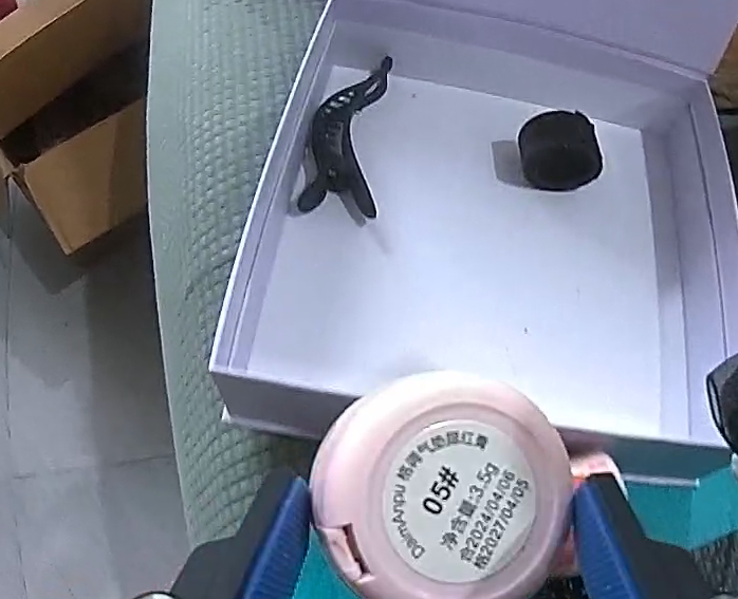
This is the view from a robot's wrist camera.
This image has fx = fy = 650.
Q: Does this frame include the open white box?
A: yes
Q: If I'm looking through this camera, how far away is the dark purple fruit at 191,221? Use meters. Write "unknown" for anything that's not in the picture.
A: unknown
